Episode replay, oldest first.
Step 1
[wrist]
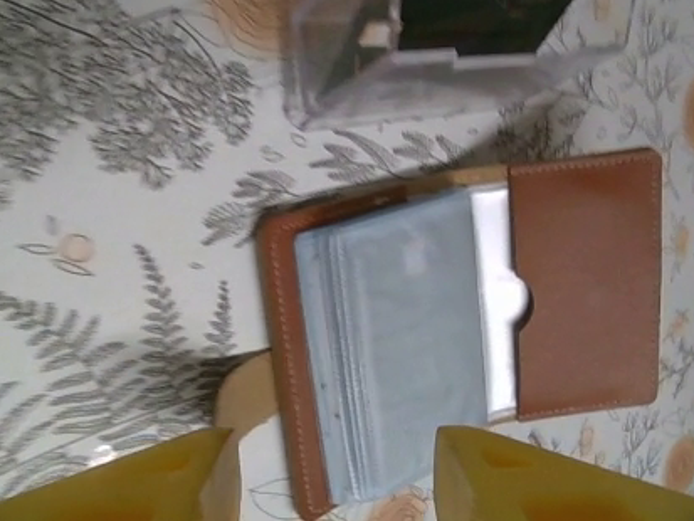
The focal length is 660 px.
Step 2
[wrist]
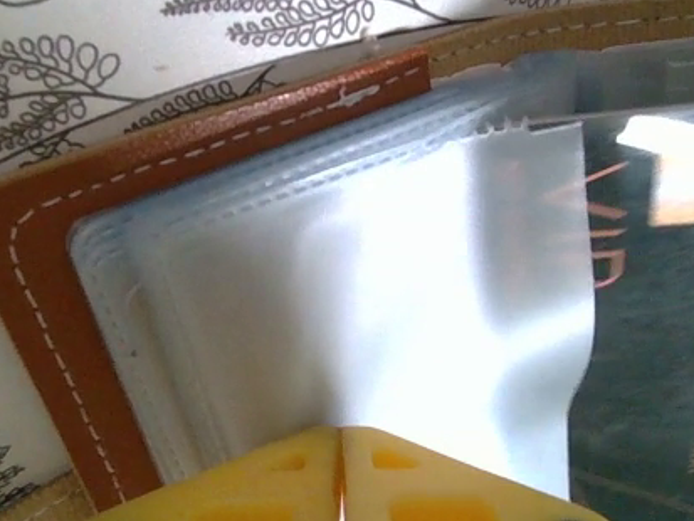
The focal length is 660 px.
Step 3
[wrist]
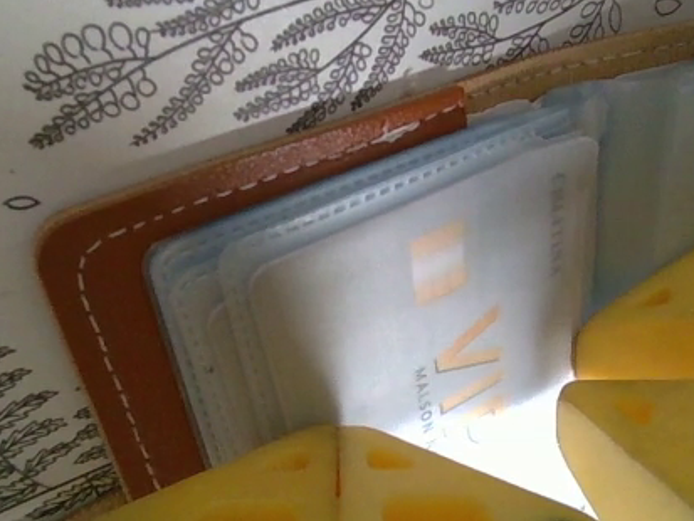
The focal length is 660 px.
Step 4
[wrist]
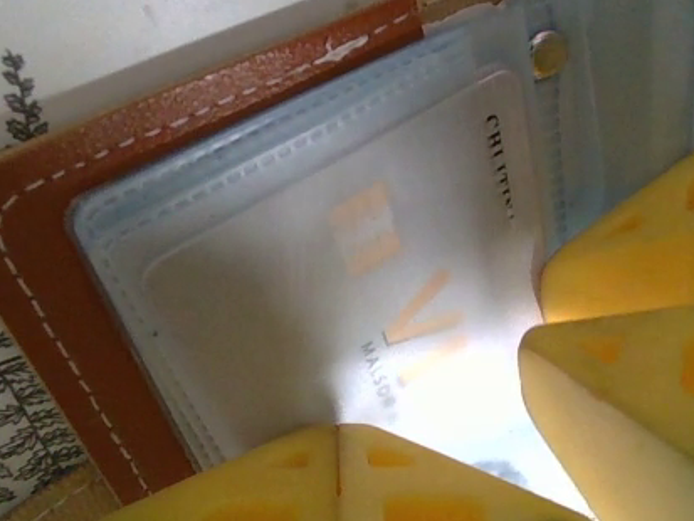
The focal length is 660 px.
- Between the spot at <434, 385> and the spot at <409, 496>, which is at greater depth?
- The spot at <434, 385>
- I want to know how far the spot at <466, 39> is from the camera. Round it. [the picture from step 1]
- About 0.19 m
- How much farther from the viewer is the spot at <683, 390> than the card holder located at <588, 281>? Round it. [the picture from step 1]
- About 0.13 m
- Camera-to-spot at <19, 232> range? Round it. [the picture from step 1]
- About 0.16 m
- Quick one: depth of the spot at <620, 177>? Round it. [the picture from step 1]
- About 0.24 m
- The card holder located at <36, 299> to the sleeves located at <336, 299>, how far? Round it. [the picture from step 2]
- About 0.04 m
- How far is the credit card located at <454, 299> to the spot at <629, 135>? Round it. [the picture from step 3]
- About 0.04 m
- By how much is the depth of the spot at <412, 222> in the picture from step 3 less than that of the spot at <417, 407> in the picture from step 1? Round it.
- 0.14 m
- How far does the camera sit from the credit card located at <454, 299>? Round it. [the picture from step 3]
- About 0.09 m
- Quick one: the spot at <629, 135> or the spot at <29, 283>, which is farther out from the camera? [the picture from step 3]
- The spot at <629, 135>
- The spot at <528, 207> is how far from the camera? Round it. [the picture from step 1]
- About 0.24 m
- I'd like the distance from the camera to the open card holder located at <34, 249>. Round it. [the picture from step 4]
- About 0.07 m
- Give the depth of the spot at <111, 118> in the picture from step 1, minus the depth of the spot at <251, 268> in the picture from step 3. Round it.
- 0.09 m
